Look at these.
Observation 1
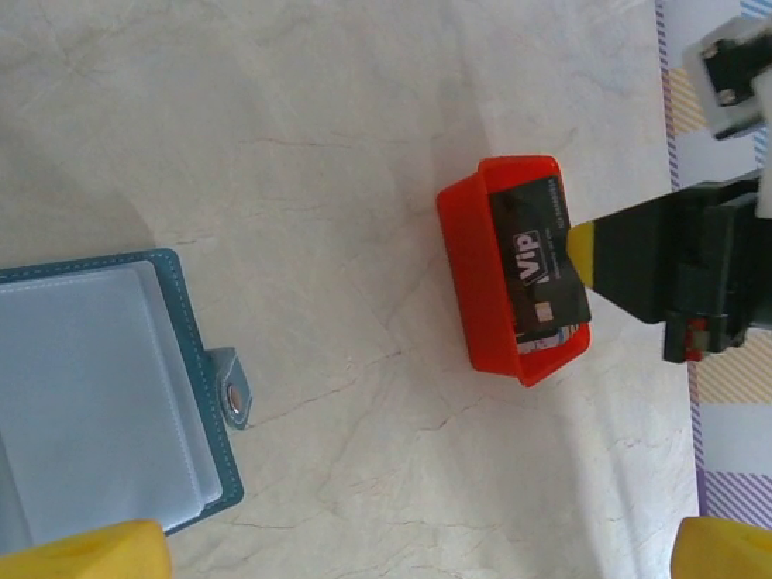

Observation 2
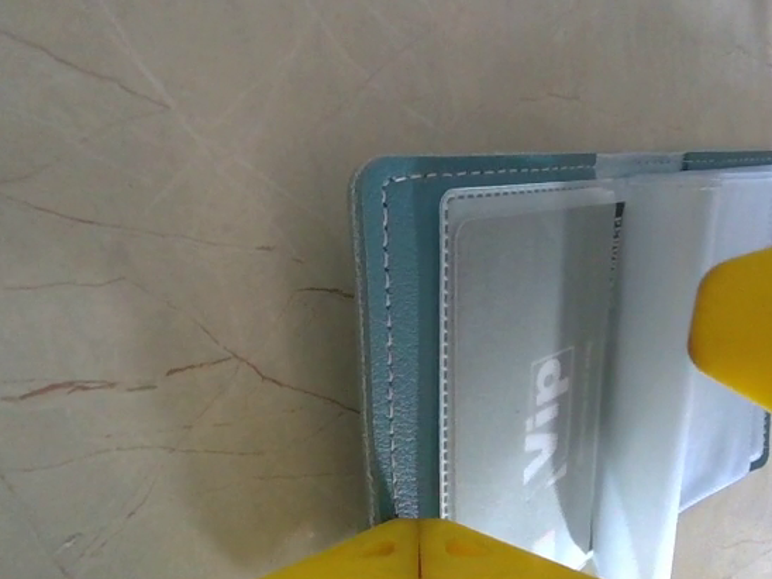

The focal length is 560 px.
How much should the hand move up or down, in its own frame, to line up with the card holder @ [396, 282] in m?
0.044 m up
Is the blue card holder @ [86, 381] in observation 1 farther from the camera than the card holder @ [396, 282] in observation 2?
Yes
